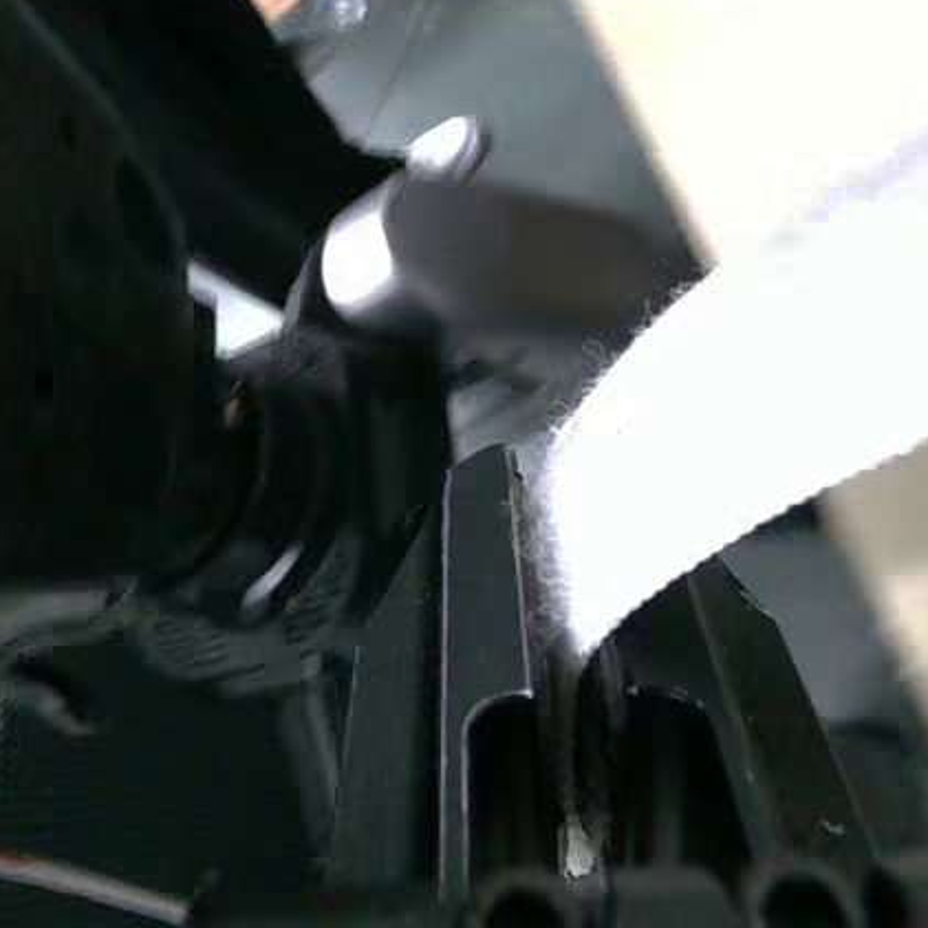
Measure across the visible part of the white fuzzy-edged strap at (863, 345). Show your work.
Real size ≈ 1.7 cm
Edge pixels: (798, 228), (917, 442)
Apparent size = sqrt((917 - 798)^2 + (442 - 228)^2) = 245 px
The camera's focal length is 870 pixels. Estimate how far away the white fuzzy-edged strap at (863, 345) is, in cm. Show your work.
Distance = focal length * real size / apparent size = 870 * 1.7 / 245 = 6.0 cm
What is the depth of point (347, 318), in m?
0.360
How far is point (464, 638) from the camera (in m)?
0.065
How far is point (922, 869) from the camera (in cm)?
4.9
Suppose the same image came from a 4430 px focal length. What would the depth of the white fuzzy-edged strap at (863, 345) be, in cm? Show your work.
Distance = focal length * real size / apparent size = 4430 * 1.7 / 245 = 30.7 cm
